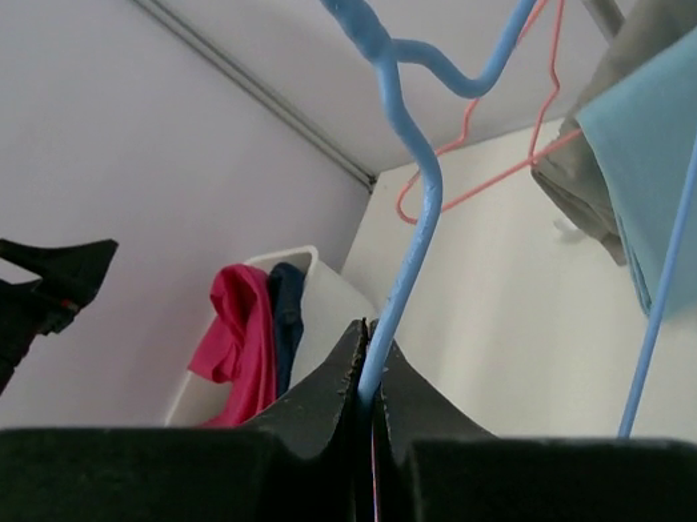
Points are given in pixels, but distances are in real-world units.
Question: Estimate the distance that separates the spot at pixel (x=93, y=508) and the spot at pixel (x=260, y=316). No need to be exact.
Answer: 68 centimeters

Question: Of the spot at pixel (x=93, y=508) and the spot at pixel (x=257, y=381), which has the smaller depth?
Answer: Going with the spot at pixel (x=93, y=508).

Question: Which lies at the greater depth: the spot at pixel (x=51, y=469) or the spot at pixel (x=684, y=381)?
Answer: The spot at pixel (x=684, y=381).

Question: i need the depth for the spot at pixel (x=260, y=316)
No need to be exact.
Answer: Approximately 70 centimeters.

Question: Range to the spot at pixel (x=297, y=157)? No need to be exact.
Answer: I'd estimate 110 centimeters.

